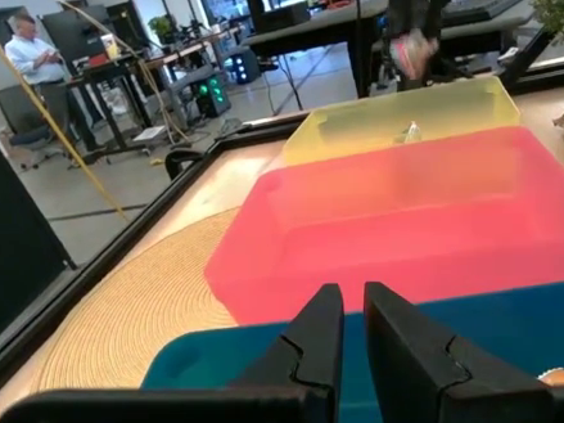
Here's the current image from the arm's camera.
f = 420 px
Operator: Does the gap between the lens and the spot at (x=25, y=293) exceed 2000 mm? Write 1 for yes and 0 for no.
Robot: 1
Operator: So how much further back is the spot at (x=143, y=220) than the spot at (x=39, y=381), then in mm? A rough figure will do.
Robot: 235
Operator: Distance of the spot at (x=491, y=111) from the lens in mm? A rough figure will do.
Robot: 513
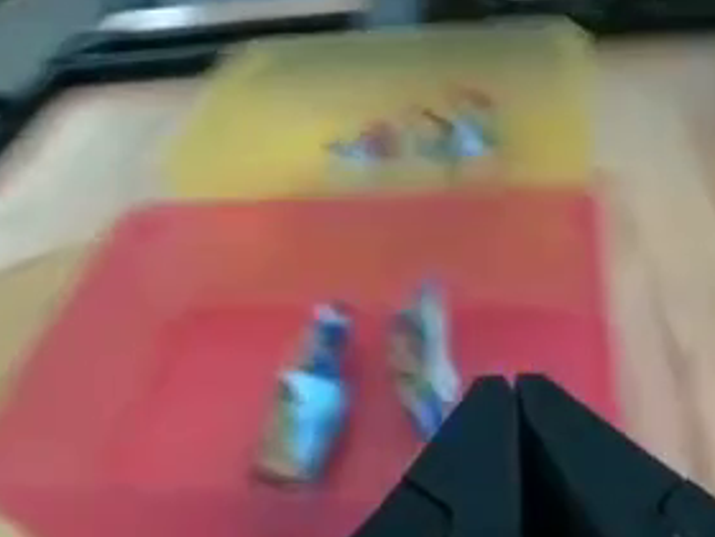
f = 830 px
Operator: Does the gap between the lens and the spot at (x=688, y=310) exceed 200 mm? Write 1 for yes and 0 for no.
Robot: 1
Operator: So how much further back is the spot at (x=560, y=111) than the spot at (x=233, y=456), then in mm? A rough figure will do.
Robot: 161
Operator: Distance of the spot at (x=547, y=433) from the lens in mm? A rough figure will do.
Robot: 85
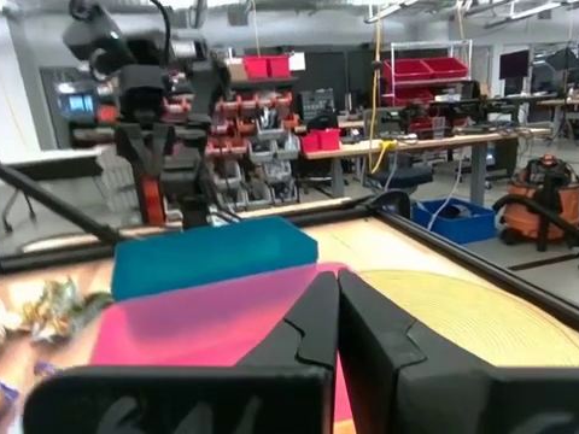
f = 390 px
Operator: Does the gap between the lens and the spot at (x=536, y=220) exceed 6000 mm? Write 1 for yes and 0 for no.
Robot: 0
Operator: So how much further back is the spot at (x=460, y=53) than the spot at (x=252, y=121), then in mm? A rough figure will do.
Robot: 2384
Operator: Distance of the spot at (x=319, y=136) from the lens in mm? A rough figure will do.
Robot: 2319
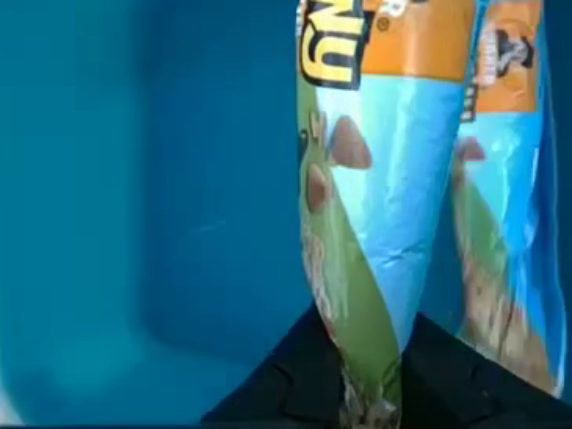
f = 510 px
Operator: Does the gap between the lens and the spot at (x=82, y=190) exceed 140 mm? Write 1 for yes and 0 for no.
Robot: 1
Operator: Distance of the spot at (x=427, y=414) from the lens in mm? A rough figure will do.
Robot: 70
